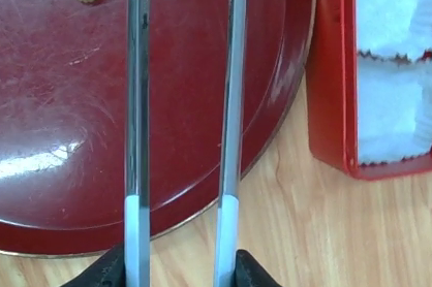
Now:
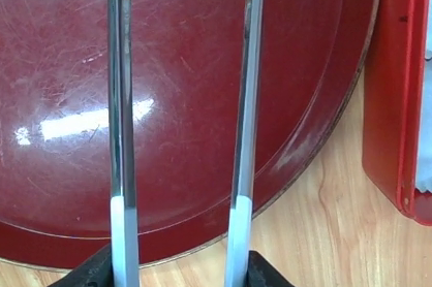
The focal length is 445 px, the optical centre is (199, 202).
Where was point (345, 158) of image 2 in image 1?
[296, 144]
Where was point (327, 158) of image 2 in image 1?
[281, 144]
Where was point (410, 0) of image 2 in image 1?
[341, 4]
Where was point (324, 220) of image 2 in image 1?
[281, 198]
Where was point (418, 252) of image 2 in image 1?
[359, 221]
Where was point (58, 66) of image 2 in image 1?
[46, 68]
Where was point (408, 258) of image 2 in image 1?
[352, 228]
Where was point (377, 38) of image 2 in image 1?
[315, 40]
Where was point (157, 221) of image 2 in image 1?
hidden
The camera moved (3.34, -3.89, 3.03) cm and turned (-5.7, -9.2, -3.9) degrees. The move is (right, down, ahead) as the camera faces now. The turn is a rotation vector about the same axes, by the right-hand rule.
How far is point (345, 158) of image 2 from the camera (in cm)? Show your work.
Same point in image 1: (296, 144)
Lens distortion: small
With the camera's turn undone = (296, 144) rotated by (5.7, 9.2, 3.9) degrees = (382, 104)
Disparity in y = 104 − 158 = -54 px
Pixels from centre = 104 − 202 = -98 px
Depth = (focal length × move down − pixels from centre × move ahead) / disparity = (445 × (-3.89) − (-98) × 3.03) / (-54) = (-1731.05 − (-296.94)) / (-54) = -1434.11 / (-54) = 26.6 cm
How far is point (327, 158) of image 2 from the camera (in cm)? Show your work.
Same point in image 1: (281, 144)
Lens distortion: small
With the camera's turn undone = (281, 144) rotated by (5.7, 9.2, 3.9) degrees = (366, 103)
Disparity in y = 103 − 158 = -55 px
Pixels from centre = 103 − 202 = -99 px
Depth = (focal length × move down − pixels from centre × move ahead) / disparity = (445 × (-3.89) − (-99) × 3.03) / (-55) = (-1731.05 − (-299.97)) / (-55) = -1431.08 / (-55) = 26.0 cm
